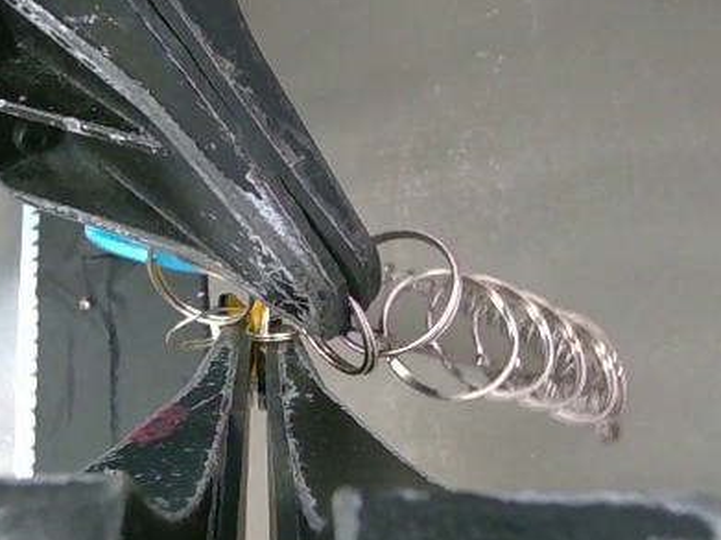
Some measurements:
Question: Could you estimate how far the spot at column 308, row 246 is from the camera? Answer in mm. Leave out the unit.
Answer: 102

Question: is the spot at column 323, row 74 more distant from the lens than the spot at column 174, row 496
Write 1 for yes and 0 for no.
Answer: 1

Question: Which sits closer to the camera, the spot at column 153, row 363 or the spot at column 235, row 404, in this frame?
Answer: spot at column 235, row 404

Question: Let me know the depth of the spot at column 24, row 279. Answer in mm. Leave out the unit.
Answer: 445

Question: Tell me how far into the scene the spot at column 602, row 266 sits, measured from the camera. Answer in mm. Leave out the unit.
Answer: 371

Question: Please give distance of the spot at column 308, row 246 from the spot at column 24, row 279. Answer in mm. Leave out the unit.
Answer: 402

